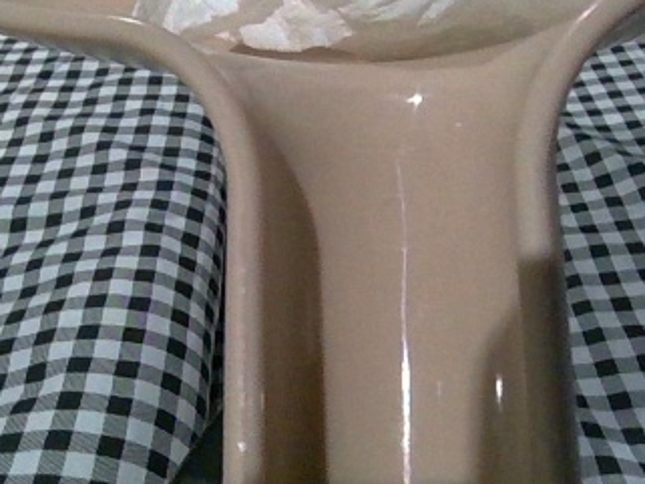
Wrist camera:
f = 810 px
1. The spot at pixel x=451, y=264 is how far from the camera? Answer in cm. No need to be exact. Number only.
8
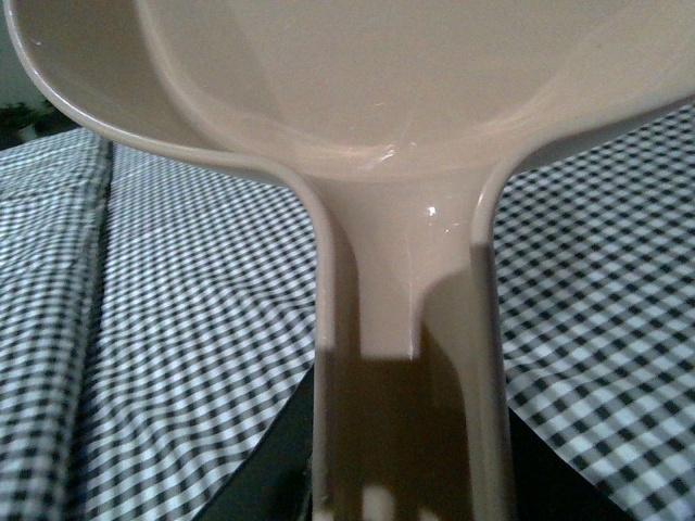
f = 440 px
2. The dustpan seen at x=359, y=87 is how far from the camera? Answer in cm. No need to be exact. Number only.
15
